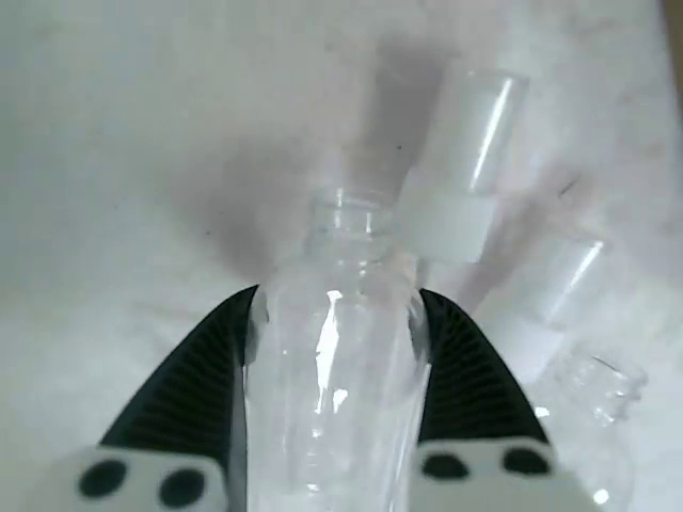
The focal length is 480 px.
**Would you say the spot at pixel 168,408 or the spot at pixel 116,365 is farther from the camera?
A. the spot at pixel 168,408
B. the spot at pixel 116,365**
B

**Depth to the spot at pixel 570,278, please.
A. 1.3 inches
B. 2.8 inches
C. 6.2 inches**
C

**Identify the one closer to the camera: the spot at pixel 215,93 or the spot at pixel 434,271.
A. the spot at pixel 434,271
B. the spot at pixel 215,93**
B

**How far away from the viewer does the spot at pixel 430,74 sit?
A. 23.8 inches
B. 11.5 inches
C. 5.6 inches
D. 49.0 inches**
C

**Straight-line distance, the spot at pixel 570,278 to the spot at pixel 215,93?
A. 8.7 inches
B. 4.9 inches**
B

